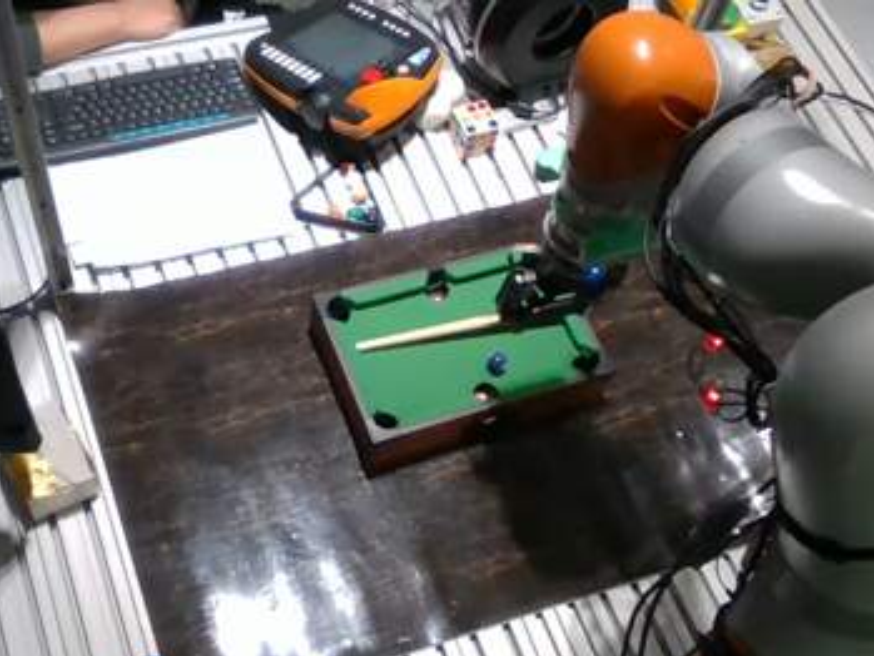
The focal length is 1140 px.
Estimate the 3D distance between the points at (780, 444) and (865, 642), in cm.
19.8
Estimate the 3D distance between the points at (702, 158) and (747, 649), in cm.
39.3
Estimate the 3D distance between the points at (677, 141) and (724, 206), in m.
0.161
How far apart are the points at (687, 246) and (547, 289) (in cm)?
36.3
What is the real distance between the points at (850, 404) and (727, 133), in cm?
27.3
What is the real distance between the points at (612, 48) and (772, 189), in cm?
21.4
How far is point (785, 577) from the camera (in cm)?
88.1
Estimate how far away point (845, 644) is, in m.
0.866
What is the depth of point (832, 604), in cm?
84.9
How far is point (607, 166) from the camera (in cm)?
102.5
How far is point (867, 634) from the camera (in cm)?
85.3
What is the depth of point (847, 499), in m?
0.745
